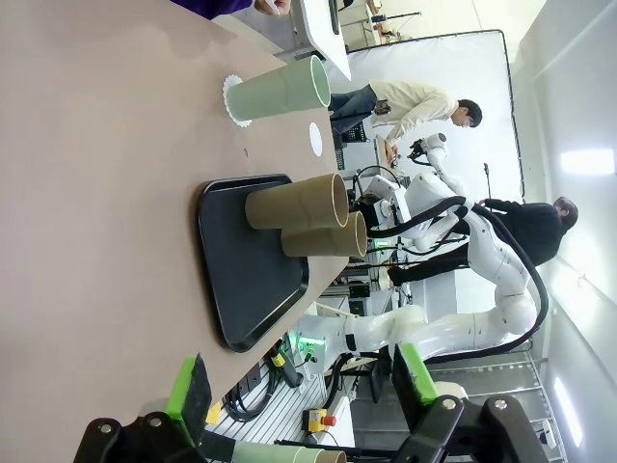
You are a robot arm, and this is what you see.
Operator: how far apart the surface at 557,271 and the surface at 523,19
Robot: 3.00 meters
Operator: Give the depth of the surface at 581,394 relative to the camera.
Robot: 2.40 meters
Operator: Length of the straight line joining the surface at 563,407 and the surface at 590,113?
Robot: 2.97 meters
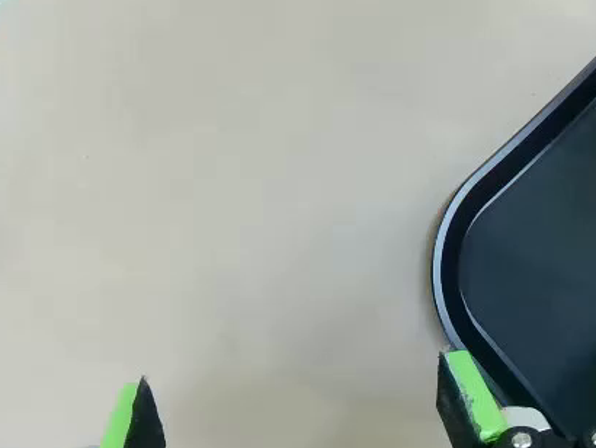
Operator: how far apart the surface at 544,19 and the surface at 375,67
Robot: 0.10 meters
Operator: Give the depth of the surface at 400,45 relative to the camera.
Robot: 0.25 meters
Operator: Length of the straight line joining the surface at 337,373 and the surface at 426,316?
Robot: 0.05 meters
